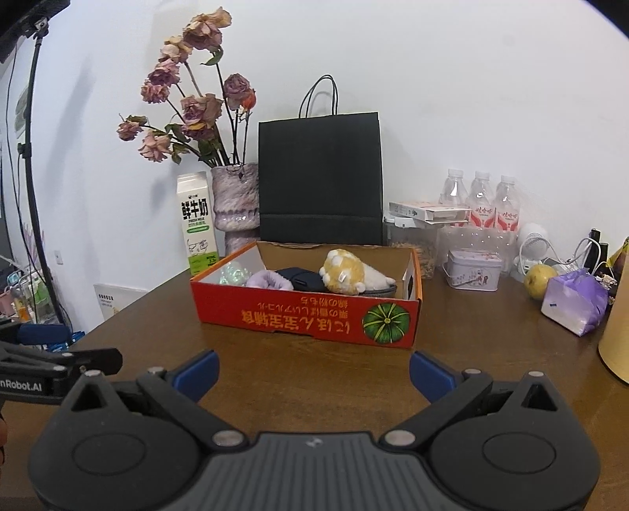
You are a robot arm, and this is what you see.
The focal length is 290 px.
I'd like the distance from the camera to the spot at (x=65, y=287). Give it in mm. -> ~1208 millimetres.
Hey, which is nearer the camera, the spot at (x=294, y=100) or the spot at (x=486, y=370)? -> The spot at (x=486, y=370).
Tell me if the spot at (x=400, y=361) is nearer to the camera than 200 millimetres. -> No.
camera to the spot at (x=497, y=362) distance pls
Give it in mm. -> ~309 millimetres.
